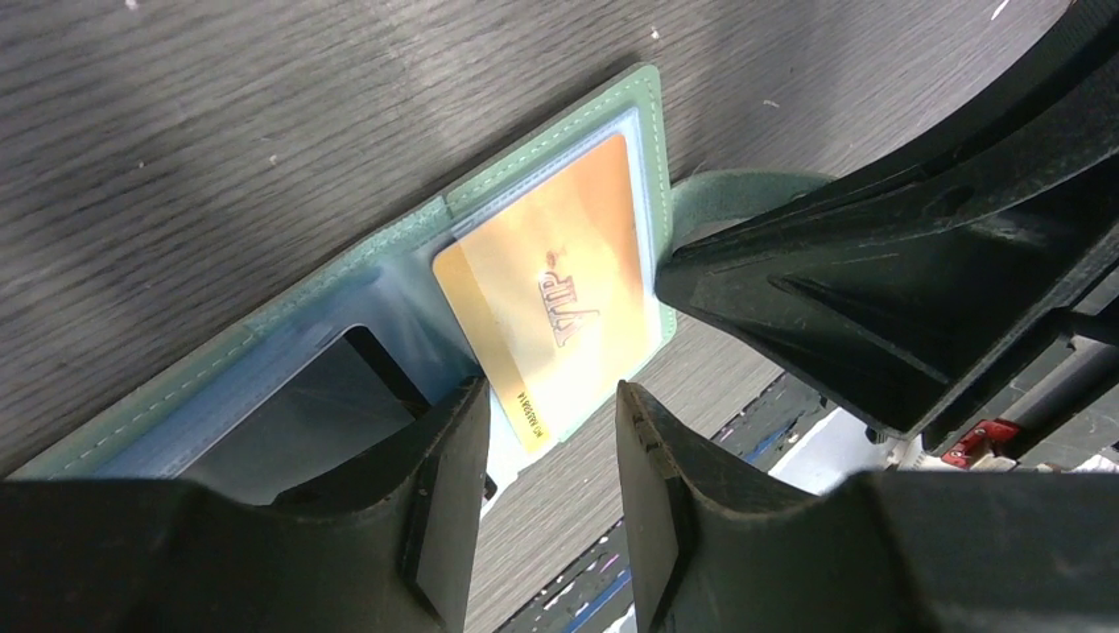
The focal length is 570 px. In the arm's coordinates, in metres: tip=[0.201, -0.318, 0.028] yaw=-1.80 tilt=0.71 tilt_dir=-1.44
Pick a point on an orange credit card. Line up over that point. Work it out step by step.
Orange credit card: pixel (537, 276)
Where the gripper would land: (526, 370)
Offset right in the picture: about 0.004 m
Offset up in the picture: about 0.029 m
Picture right, in the arm's axes = (cos(yaw), sin(yaw)) = (cos(-1.80), sin(-1.80)) = (-0.227, -0.974)
Picture up, in the arm's axes = (-sin(yaw), cos(yaw)) = (0.974, -0.227)
Move = offset right * picture right + offset up * picture up = 0.004 * (-0.227, -0.974) + 0.029 * (0.974, -0.227) = (0.027, -0.010) m
Target = tip + move = (0.201, -0.318) + (0.027, -0.010) = (0.228, -0.328) m
Length of the move = sqrt(0.027^2 + (-0.010)^2) = 0.029 m
Lined up already (within 0.02 m)? 0.029 >= 0.02, so no
